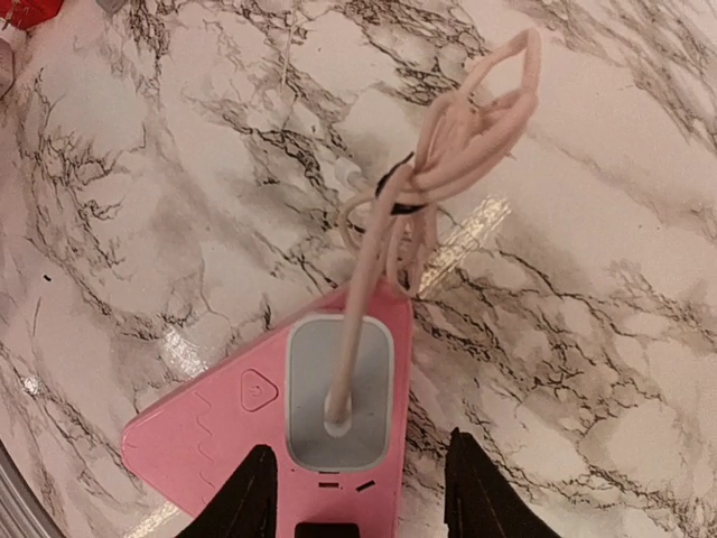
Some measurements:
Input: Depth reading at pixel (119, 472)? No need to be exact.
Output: It's 180 millimetres away.
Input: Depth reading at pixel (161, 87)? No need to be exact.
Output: It's 192 millimetres away.
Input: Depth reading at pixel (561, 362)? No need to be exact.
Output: It's 157 millimetres away.
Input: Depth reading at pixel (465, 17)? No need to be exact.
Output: It's 174 millimetres away.
